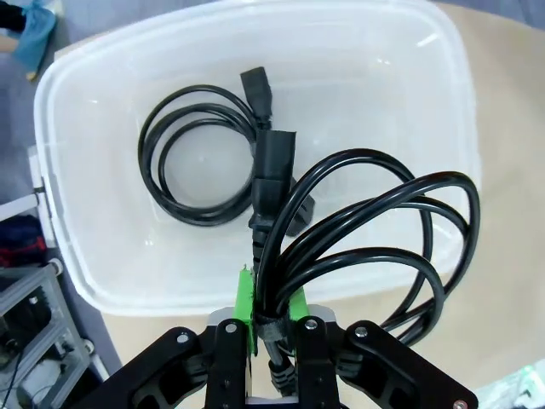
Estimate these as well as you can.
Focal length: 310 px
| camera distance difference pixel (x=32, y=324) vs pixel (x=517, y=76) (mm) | 763 |
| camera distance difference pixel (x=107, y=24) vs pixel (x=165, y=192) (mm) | 732 |
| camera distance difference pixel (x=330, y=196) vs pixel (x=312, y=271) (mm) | 185 |
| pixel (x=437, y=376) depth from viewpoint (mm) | 76 |
